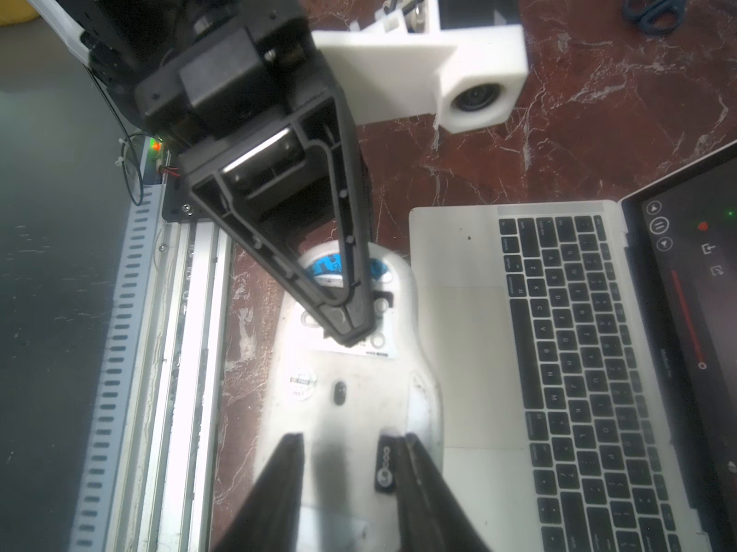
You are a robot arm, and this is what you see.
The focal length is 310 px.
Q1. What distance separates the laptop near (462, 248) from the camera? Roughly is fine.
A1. 33 cm

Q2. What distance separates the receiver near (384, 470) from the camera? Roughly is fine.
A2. 10 cm

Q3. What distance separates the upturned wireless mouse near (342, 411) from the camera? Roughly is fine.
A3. 11 cm

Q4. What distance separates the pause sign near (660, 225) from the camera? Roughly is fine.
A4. 30 cm

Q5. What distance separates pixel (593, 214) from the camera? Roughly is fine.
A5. 34 cm

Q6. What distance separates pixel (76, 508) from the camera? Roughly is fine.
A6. 28 cm

